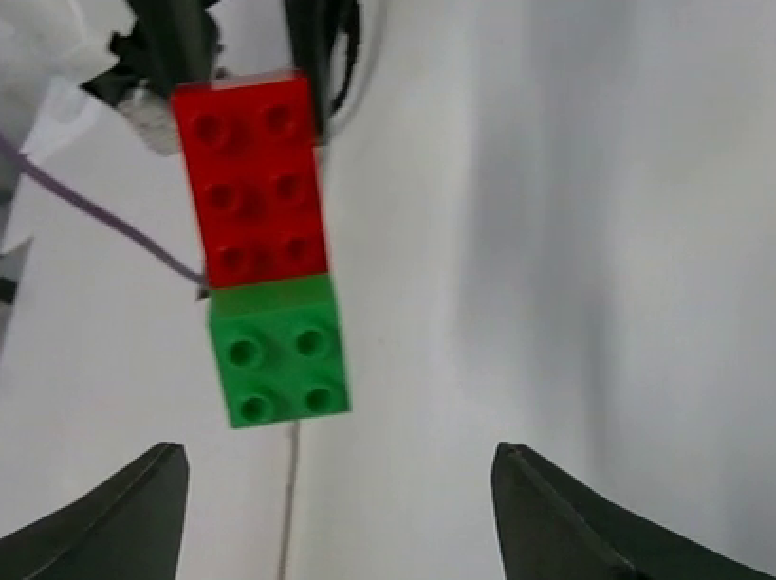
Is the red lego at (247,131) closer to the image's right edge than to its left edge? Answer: no
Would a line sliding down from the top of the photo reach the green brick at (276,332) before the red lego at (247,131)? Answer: no
